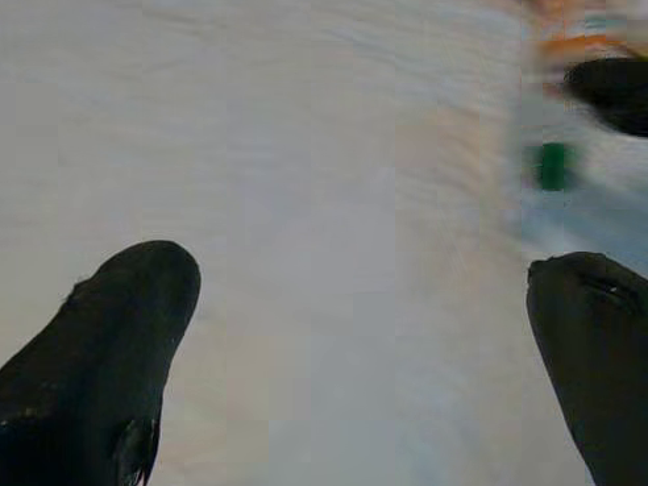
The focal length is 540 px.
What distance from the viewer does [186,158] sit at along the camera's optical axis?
42.7 cm

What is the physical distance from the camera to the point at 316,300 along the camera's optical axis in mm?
341

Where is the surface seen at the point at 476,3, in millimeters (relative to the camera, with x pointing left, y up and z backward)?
(-166, 262, -589)

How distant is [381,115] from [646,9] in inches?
11.70

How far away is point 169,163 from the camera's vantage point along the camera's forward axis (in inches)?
16.67

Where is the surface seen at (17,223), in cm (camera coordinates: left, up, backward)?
(21.7, 1.4, -38.2)

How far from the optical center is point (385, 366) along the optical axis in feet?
1.03

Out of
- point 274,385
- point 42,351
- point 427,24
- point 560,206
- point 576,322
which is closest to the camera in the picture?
point 42,351

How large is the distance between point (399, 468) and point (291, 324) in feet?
0.33

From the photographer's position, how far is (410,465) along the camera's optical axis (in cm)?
28.5

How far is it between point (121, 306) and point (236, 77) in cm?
45.9

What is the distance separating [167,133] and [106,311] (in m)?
0.40

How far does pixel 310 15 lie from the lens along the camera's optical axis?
0.58 metres

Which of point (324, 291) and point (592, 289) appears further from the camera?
point (324, 291)

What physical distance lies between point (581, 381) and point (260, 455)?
227 millimetres

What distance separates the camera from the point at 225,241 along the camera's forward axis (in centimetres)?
37.1

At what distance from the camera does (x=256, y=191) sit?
404 millimetres

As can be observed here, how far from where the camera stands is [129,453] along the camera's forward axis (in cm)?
7.4

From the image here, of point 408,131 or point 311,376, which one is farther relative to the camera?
point 408,131

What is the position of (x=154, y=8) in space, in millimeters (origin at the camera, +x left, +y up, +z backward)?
(186, 258, -590)

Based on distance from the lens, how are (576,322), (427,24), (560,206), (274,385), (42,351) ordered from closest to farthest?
(42,351)
(576,322)
(274,385)
(560,206)
(427,24)

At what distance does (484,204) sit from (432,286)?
0.09 m

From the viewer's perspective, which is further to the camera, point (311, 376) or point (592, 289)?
point (311, 376)
